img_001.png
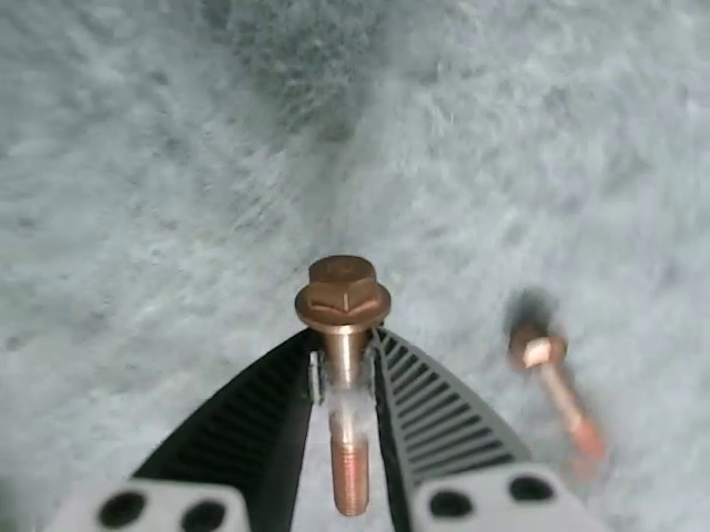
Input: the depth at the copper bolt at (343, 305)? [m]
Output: 0.111 m
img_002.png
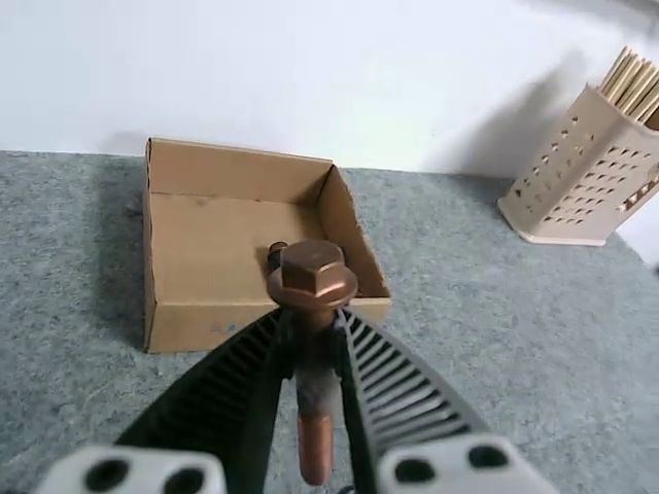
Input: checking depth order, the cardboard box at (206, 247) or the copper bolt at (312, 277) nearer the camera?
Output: the copper bolt
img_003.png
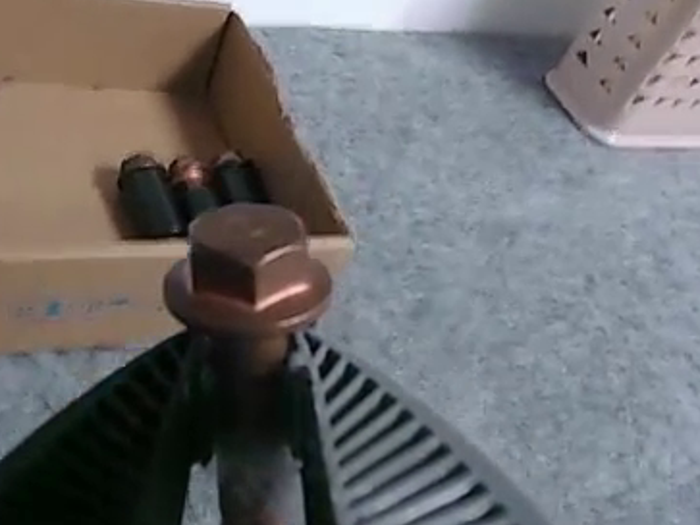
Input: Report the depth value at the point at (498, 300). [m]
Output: 0.404 m
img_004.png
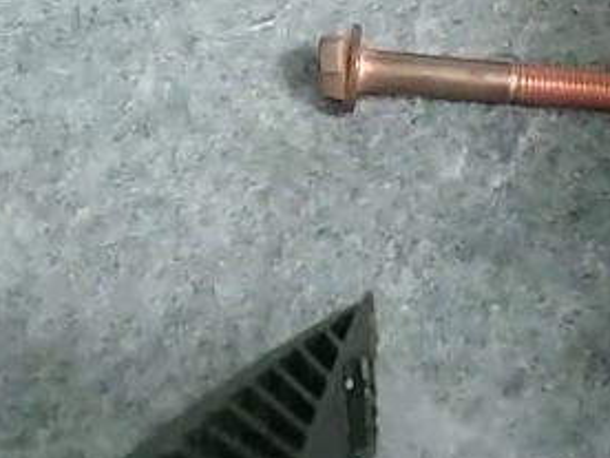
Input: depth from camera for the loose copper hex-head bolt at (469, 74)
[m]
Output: 0.232 m
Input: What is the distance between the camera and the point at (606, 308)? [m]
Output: 0.213 m
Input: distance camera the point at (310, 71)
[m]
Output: 0.245 m
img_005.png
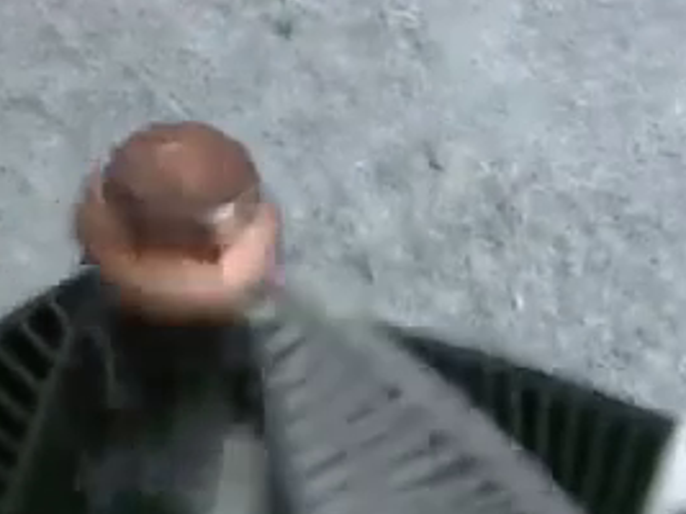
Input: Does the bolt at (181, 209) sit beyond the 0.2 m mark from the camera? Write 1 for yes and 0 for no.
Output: 0
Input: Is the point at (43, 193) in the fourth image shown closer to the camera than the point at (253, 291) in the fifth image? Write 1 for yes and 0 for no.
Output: 0
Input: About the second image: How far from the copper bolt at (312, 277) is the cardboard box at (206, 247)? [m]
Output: 0.265 m
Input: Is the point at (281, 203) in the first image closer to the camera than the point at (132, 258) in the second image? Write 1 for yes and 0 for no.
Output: 1
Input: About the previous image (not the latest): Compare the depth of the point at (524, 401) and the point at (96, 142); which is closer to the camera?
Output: the point at (524, 401)
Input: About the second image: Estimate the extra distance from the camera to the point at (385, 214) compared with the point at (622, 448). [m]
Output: 0.110 m
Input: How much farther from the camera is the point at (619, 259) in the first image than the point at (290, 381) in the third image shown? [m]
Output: 0.057 m
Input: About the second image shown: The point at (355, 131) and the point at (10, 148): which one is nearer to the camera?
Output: the point at (10, 148)
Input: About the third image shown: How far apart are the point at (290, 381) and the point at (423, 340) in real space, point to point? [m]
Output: 0.255 m
